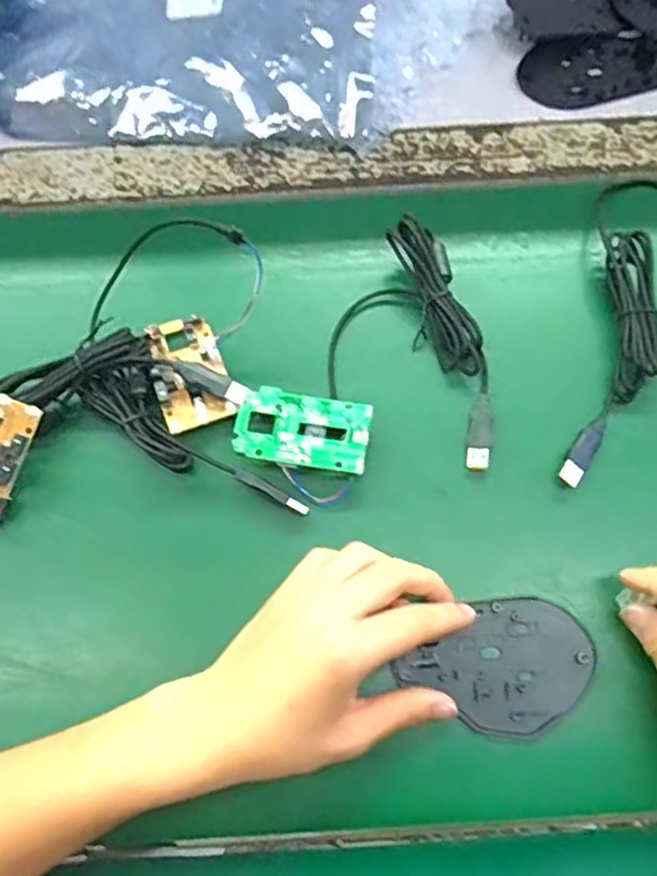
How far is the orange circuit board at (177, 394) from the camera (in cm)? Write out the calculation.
Edges: (175, 319), (202, 426)
Actual span ≈ 6.8 cm
Apparent span = √((202 - 175)² + (426 - 319)²) = 110 px
Focal length ≈ 620 px
Depth = focal length × actual span / apparent span = 620 × 6.8 / 110 = 38.3 cm
